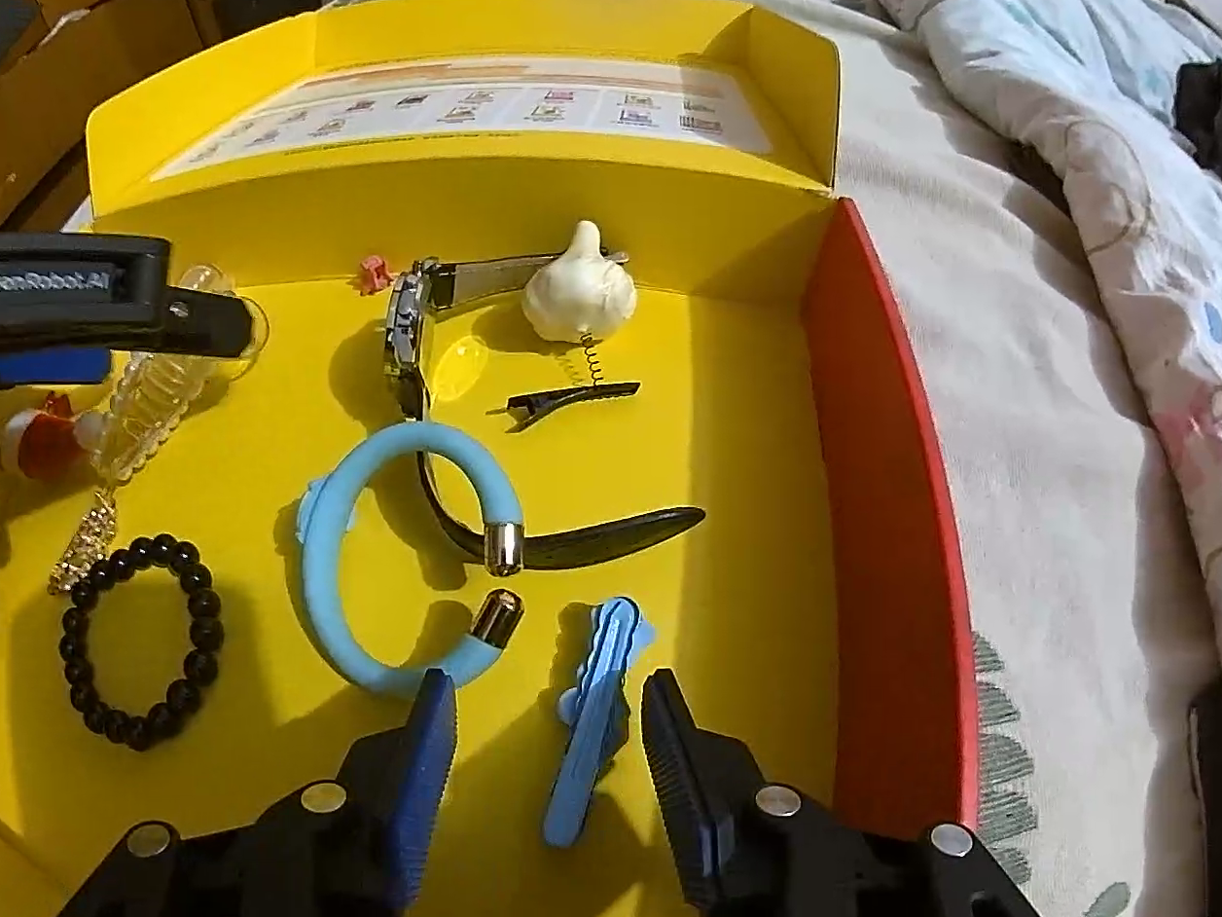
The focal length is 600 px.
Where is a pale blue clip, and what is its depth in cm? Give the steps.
Pixel: (593, 709)
Opposite edges: (557, 712), (627, 732)
Size in the image = √((627 − 557)² + (732 − 712)²) = 73 px
Real size ≈ 1.6 cm
Depth = focal length × real size / size in the image = 600 × 1.6 / 73 = 13.2 cm
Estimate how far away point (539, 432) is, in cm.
17.5
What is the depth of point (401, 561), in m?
0.157
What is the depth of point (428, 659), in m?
0.143
